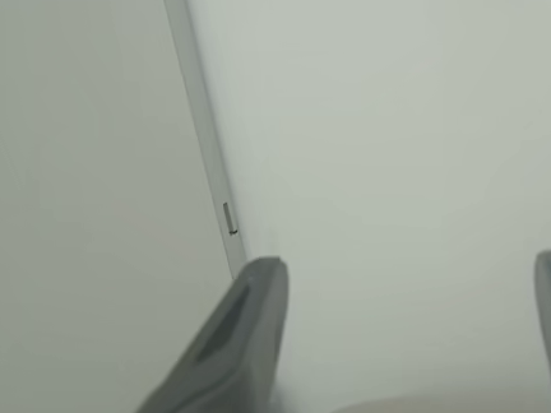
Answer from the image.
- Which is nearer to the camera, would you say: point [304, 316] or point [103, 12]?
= point [103, 12]
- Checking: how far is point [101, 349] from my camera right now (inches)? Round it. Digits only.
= 22
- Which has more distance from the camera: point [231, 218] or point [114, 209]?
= point [231, 218]
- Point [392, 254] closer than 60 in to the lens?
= yes
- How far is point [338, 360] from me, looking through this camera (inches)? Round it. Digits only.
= 28
